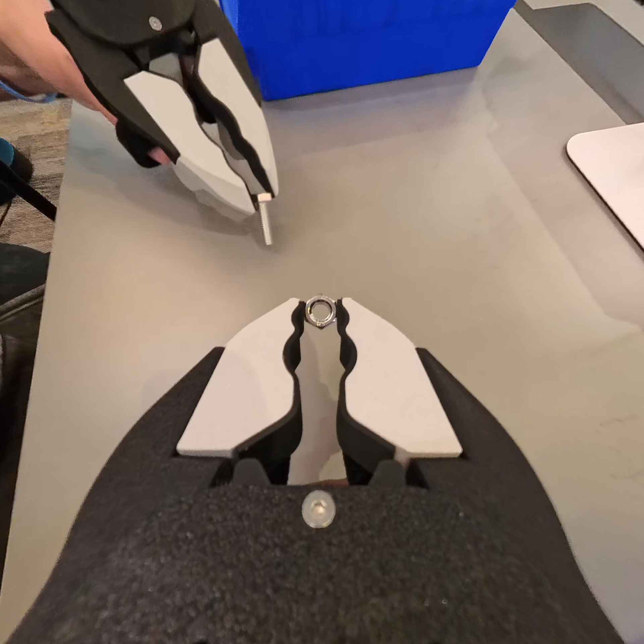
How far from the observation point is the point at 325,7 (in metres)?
0.238

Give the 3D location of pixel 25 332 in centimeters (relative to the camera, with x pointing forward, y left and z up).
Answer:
(26.6, 29.2, -1.1)

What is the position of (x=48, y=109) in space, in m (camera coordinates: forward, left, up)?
(1.385, 1.402, 1.091)

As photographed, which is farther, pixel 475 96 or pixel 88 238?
pixel 475 96

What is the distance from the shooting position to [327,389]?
18.6 cm

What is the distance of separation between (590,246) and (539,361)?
0.410 feet

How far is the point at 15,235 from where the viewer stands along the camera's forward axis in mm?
1114

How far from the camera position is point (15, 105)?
1.391 m

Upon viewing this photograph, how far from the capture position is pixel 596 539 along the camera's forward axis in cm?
15.6

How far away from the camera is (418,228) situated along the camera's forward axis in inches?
9.39

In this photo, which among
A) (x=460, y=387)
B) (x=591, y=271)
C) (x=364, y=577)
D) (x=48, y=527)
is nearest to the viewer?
(x=364, y=577)

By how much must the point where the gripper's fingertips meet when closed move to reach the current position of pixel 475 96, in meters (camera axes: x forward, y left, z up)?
(0.163, -0.174, 0.246)

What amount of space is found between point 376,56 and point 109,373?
39.1 centimetres

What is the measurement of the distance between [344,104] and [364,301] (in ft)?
0.792

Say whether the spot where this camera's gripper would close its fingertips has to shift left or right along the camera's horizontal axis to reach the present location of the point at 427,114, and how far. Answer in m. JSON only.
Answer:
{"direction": "right", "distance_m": 0.116}

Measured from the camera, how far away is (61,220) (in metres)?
0.237

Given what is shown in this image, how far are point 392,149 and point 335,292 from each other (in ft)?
0.571

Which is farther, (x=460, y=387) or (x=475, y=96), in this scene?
(x=475, y=96)

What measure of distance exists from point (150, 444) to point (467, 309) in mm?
215

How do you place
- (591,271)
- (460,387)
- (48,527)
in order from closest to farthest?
(460,387) < (48,527) < (591,271)

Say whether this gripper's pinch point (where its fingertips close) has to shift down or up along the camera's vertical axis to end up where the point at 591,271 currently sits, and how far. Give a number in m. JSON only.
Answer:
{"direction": "up", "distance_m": 0.032}

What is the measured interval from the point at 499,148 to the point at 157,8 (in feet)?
0.984

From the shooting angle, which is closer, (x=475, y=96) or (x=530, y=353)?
(x=530, y=353)

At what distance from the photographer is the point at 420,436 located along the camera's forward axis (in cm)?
6.6

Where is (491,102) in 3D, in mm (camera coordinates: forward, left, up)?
(304, -190, 247)

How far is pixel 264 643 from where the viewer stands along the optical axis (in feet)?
0.118

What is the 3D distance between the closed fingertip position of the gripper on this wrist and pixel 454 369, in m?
0.115
